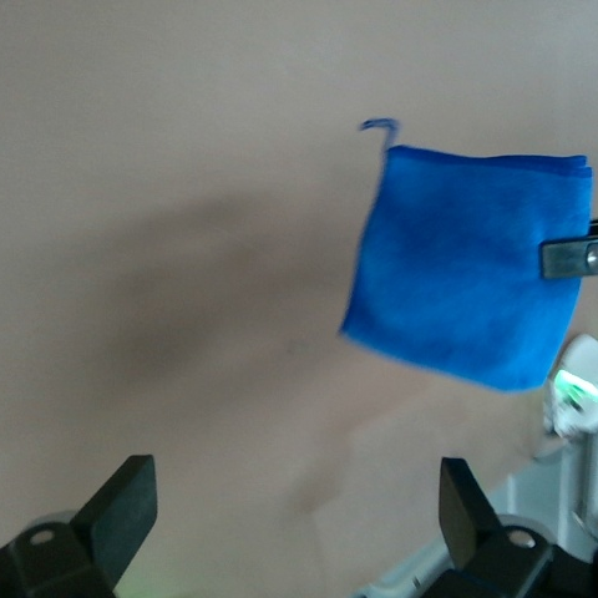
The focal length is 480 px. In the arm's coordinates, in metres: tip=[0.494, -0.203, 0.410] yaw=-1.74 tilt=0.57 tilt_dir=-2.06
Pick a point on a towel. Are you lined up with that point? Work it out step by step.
Towel: pixel (452, 298)
Going straight down, the gripper lands at: (111, 280)
Gap right in the image ≈ 0.166 m
Gap up in the image ≈ 0.022 m, after correcting for the viewing angle (in raw pixels, the point is below the landing spot)
Image right, in the arm's axes = (cos(yaw), sin(yaw)) = (cos(-1.74), sin(-1.74)) = (-0.168, -0.986)
Image up, in the arm's axes = (-sin(yaw), cos(yaw)) = (0.986, -0.168)
Move = gap right · image right + gap up · image up = 0.166 · (-0.168, -0.986) + 0.022 · (0.986, -0.168) = (-0.006, -0.167) m
New position = tip + move = (0.494, -0.203) + (-0.006, -0.167) = (0.488, -0.370) m
Distance to move = √((-0.006)² + (-0.167)²) = 0.167 m
Lined up (within 0.02 m)? 0.167 ≥ 0.02, so no
